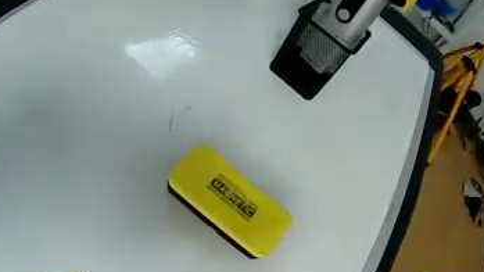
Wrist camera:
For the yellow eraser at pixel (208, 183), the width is 5.0cm.
